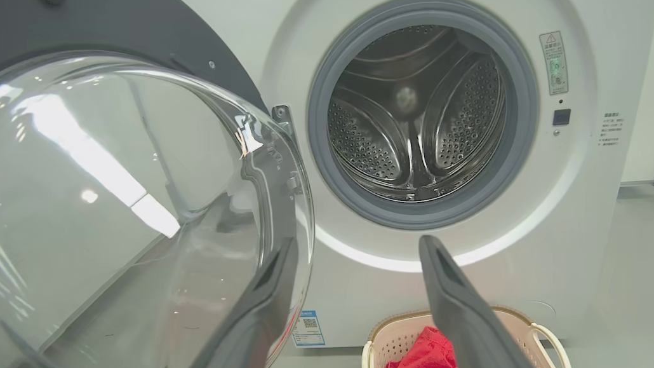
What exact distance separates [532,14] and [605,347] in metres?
0.566

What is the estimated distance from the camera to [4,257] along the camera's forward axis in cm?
14.4

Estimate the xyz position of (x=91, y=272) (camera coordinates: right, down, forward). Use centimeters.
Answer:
(-12.4, 4.7, 17.1)

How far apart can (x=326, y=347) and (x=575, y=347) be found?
1.463 ft

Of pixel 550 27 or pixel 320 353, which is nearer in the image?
pixel 550 27

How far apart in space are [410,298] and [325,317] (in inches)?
6.12

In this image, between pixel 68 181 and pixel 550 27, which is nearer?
pixel 68 181

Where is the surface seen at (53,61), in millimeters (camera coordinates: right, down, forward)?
(-146, -66, 173)

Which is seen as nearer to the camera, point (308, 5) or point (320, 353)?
point (308, 5)

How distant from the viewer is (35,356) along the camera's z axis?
0.149 meters

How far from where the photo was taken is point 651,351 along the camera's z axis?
1.513 feet

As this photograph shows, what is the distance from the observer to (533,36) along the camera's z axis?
1.093 ft

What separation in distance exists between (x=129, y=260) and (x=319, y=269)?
347 mm

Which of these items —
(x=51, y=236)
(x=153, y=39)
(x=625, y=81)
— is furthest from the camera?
(x=625, y=81)

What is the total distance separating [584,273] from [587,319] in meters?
0.207

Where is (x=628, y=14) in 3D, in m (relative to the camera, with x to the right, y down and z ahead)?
(0.318, -0.181, 0.295)

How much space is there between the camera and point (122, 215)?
0.609 ft

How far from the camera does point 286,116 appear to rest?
0.416m

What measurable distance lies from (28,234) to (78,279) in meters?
0.032

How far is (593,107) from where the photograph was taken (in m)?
0.339

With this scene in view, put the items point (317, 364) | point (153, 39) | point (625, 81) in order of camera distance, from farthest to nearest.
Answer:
point (317, 364), point (625, 81), point (153, 39)

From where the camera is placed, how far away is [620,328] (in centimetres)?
51.2

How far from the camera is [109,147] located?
186mm
